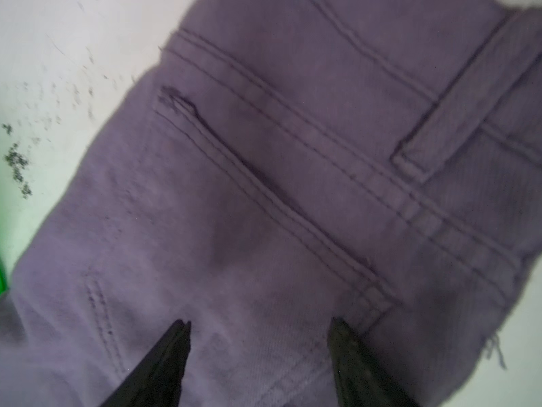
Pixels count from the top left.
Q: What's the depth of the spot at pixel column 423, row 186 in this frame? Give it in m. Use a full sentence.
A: The spot at pixel column 423, row 186 lies at roughly 0.091 m from the camera.
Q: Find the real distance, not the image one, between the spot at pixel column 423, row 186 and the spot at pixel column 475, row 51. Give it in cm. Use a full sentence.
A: Measured point to point, the spot at pixel column 423, row 186 and the spot at pixel column 475, row 51 are 4.7 cm apart.
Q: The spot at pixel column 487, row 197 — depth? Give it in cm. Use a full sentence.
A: The camera sees the spot at pixel column 487, row 197 at a depth of 8.6 cm.
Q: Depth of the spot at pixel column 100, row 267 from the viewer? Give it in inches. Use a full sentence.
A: The range from the camera to the spot at pixel column 100, row 267 is 4.6 in.
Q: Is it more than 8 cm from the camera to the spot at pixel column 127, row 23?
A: yep
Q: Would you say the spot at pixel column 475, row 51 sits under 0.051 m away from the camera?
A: nope
